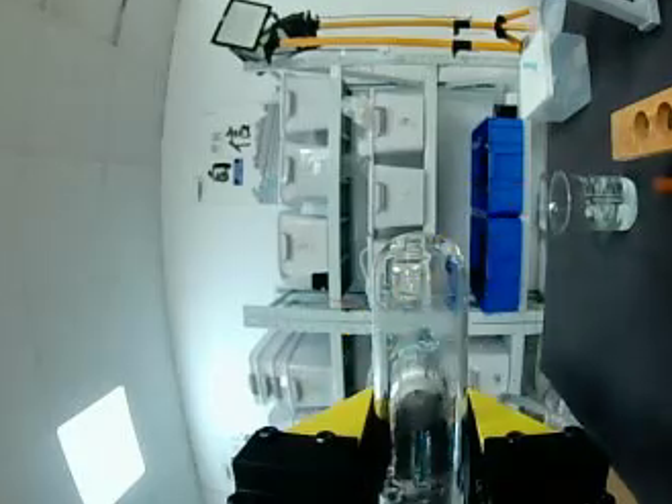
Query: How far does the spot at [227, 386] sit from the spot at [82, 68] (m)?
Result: 2.10 meters.
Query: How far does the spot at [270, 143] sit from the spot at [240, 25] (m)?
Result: 0.90 meters.
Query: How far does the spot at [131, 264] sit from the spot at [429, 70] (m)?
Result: 1.96 meters.
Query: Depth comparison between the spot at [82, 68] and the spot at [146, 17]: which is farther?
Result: The spot at [146, 17].
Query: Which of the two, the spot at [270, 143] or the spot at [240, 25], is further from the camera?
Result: The spot at [270, 143].
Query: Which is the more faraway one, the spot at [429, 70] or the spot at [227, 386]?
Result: The spot at [227, 386].
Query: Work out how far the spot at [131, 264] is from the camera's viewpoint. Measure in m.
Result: 2.39 meters.
